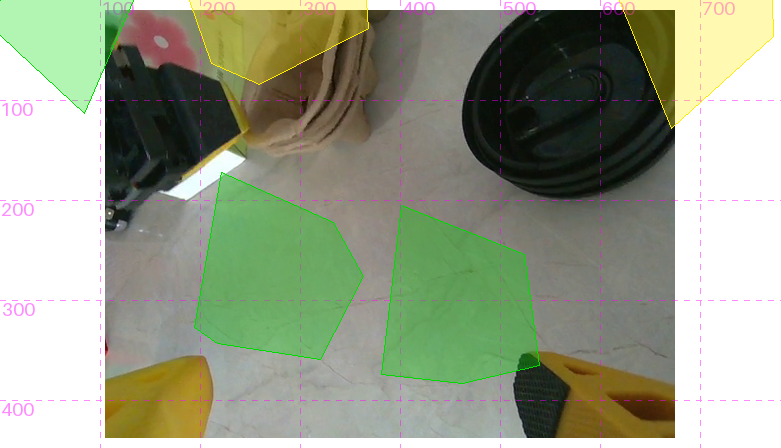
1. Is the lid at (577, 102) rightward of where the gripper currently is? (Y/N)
Y
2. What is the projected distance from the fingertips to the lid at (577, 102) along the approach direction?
Around 0.114 m
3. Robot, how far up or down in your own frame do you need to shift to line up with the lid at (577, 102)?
0.048 m up
